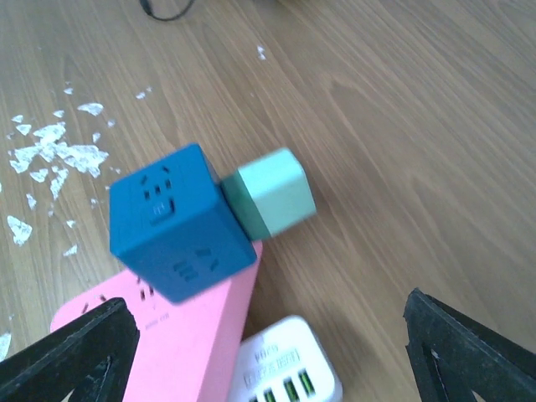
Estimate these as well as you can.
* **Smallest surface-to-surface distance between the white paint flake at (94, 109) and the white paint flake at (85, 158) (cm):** 3.4 cm
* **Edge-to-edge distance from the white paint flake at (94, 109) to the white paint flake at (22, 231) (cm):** 11.6 cm
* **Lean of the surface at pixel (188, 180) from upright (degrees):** 68°
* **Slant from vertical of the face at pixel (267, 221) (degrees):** 27°
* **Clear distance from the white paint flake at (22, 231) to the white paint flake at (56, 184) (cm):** 3.0 cm
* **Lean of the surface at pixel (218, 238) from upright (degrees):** 24°
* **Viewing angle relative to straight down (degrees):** 22°
